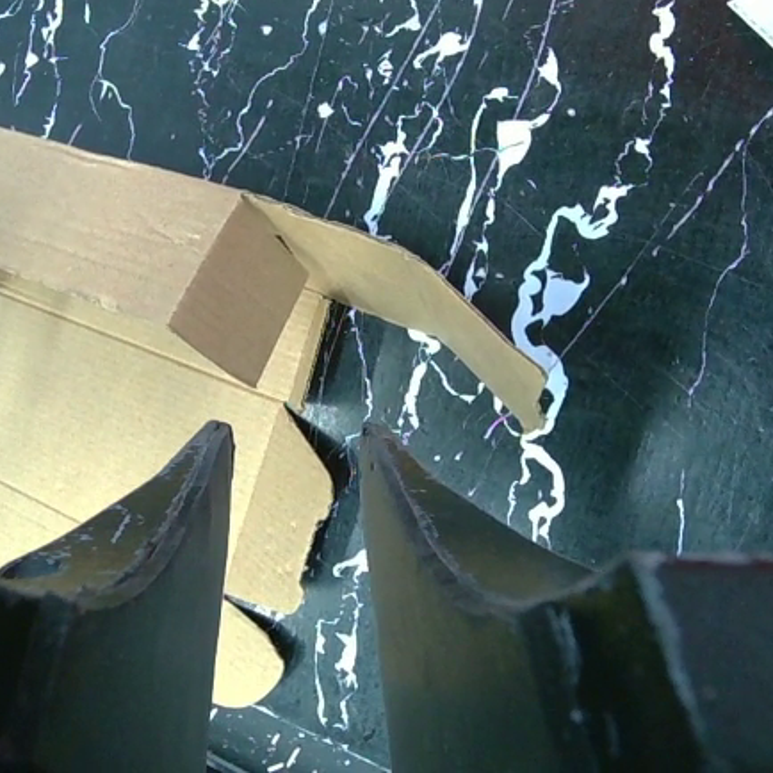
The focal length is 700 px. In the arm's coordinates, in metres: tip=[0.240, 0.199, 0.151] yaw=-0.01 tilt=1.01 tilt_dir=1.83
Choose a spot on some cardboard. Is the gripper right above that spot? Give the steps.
Cardboard: pixel (154, 305)
Spot straight below the gripper: (442, 429)
Offset right in the image ≈ -0.058 m
Offset up in the image ≈ 0.038 m
Image right, in the arm's axes = (cos(yaw), sin(yaw)) = (cos(-0.01), sin(-0.01)) = (1.000, -0.010)
Image up, in the arm's axes = (-sin(yaw), cos(yaw)) = (0.010, 1.000)
Move = offset right × image right + offset up × image up = -0.058 × (1.000, -0.010) + 0.038 × (0.010, 1.000) = (-0.058, 0.039) m
New position = tip + move = (0.240, 0.199) + (-0.058, 0.039) = (0.182, 0.238) m
Length of the move = √((-0.058)² + 0.039²) = 0.070 m
Lined up (within 0.02 m)? 0.070 ≥ 0.02, so no
